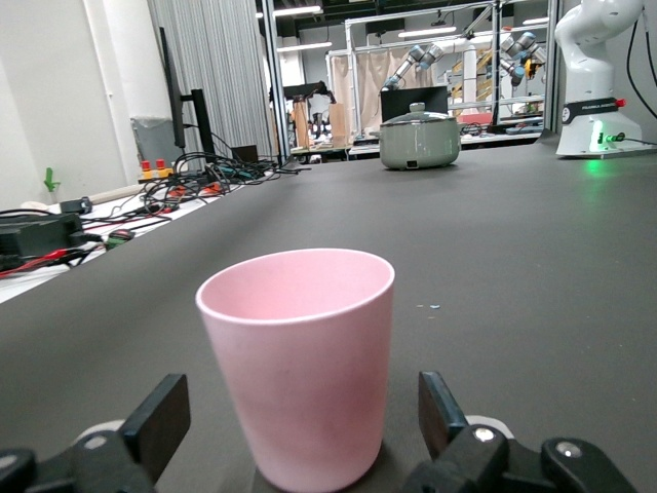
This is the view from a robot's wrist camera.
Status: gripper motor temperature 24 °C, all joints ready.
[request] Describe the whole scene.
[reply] The view looks across a dark gray work surface in what looks like a robotics lab, with an empty-looking pink cup in front and black gripper fingers at the bottom edge. A green-gray pot with a lid sits at the far end of the surface, and a white robot arm with a green light stands to the right. Tangled cables and electronics lie along the left, and more robot arms are visible in the background.
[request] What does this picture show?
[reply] A pink cup stands on a dark gray tabletop between two black gripper fingers, with a pot, cables and a white robot arm farther back.
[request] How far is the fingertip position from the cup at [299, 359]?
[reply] Around 5 centimetres
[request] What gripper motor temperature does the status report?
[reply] 24 °C
